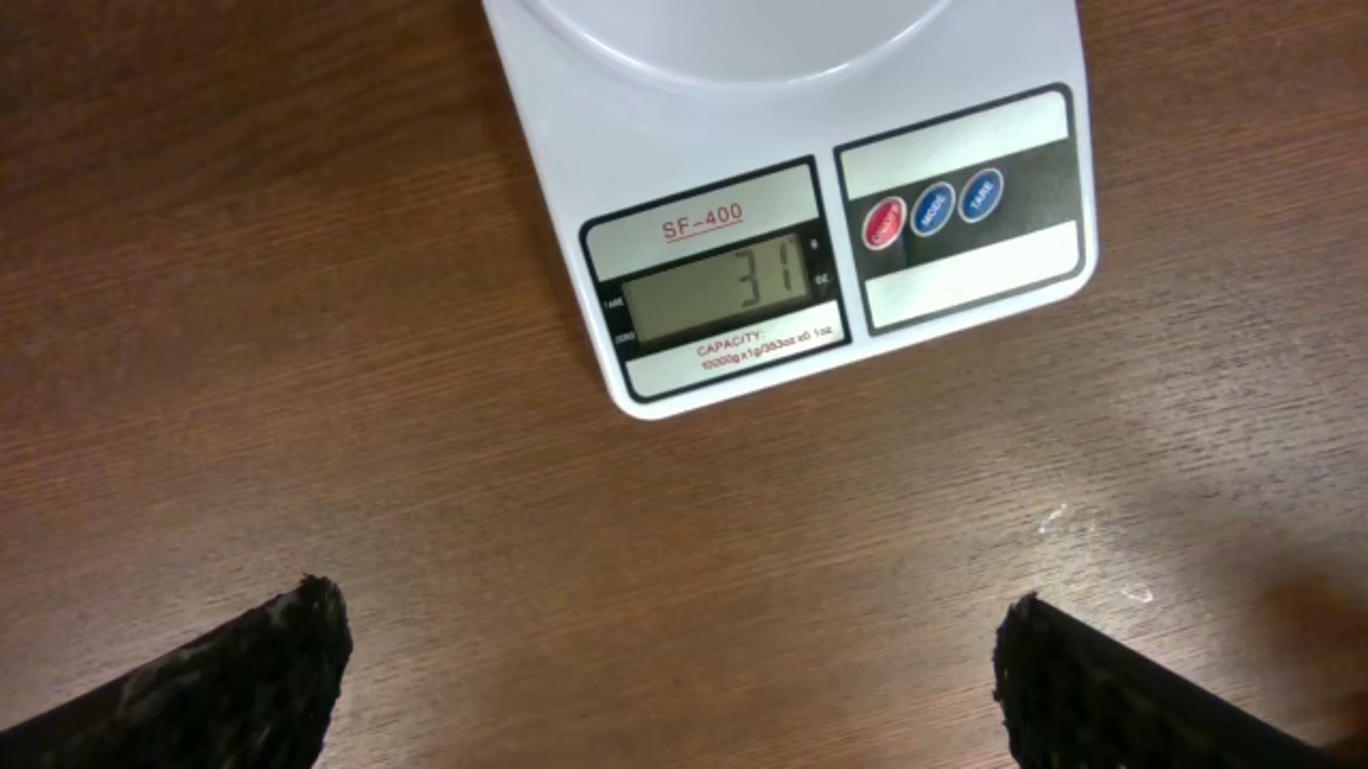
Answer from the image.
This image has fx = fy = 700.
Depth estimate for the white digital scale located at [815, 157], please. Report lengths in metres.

Somewhere near 0.190 m.

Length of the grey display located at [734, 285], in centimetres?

Around 5.1 cm long.

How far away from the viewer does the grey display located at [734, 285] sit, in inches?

Looks like 7.9 in.

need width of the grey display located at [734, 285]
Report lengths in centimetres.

Something like 1.7 cm.

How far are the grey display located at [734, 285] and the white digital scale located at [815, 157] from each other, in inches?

My estimate is 1.6 in.

